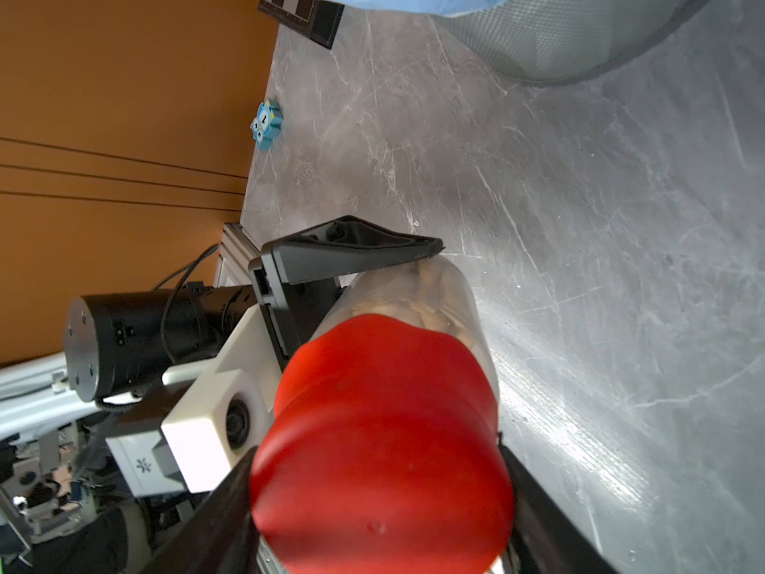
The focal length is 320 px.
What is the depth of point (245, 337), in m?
0.16
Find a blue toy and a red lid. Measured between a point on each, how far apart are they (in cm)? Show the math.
Blue toy: pixel (267, 125), depth ≈ 55.5 cm
Red lid: pixel (377, 447), depth ≈ 6.8 cm
Offset in the image plane ≈ 34.1 cm
Depth offset = 55.5 - 6.8 = 48.7 cm
Straight-line distance = √(offset in the image plane² + depth offset²) = √(34.1² + 48.7²) = 59.5 cm
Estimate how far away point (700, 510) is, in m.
0.24
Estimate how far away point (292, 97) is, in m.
0.53
